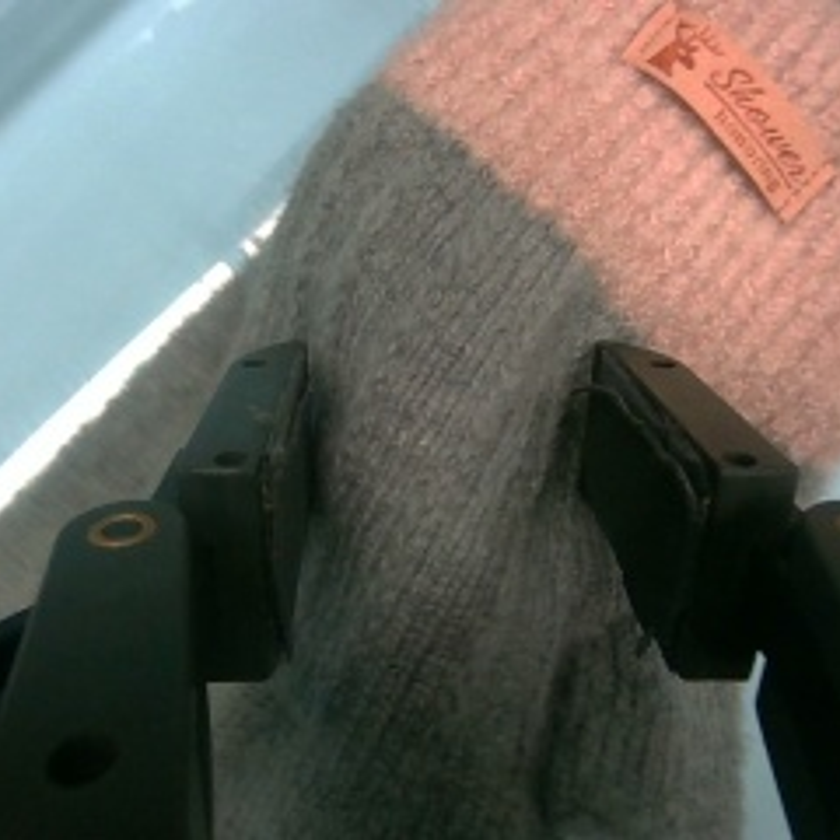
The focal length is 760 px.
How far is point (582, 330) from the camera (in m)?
0.104
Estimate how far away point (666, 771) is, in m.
0.099
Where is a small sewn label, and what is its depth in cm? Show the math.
Position in the image: (684, 54)
Edges: (712, 127), (767, 73)
Apparent size = sqrt((767 - 712)^2 + (127 - 73)^2) = 77 px
Physical size: about 1.1 cm
Distance from the camera = focal length * physical size / apparent size = 760 * 1.1 / 77 = 10.9 cm
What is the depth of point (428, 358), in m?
0.101
